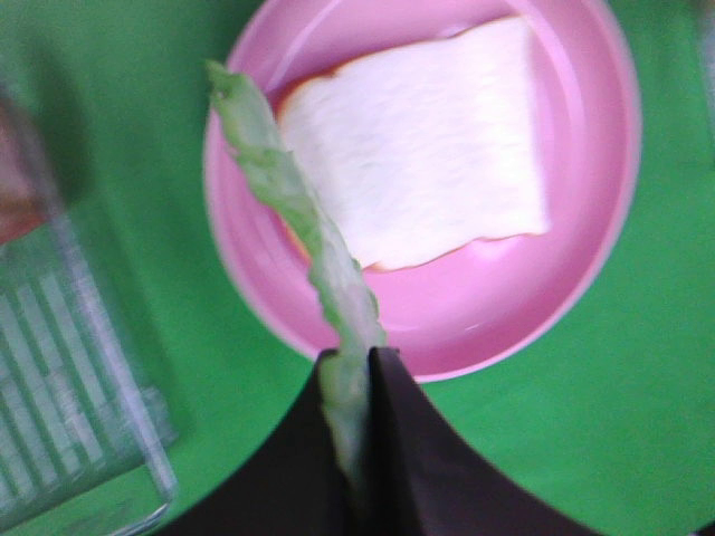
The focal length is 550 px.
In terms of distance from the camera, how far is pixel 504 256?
0.994 feet

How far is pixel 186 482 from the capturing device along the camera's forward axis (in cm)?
28.2

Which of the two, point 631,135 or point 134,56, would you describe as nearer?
point 134,56

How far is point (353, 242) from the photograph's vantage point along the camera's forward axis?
266mm

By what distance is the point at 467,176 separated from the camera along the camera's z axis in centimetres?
28.1

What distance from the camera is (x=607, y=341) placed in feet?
1.16

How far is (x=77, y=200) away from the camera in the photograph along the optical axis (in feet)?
0.86

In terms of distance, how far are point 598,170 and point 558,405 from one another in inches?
5.79

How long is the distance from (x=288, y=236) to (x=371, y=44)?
106 millimetres

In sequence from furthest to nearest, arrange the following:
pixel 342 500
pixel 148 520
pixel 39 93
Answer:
pixel 148 520, pixel 39 93, pixel 342 500

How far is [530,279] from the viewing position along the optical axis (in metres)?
0.30

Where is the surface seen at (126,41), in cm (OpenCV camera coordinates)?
(-10.7, -9.5, 26.1)

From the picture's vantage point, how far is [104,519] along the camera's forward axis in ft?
0.89

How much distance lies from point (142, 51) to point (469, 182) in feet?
0.56

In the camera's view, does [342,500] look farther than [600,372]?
No

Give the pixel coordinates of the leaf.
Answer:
(293, 206)

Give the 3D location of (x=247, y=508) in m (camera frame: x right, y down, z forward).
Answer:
(-0.012, 0.031, 0.064)

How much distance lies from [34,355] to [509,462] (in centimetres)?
26.9
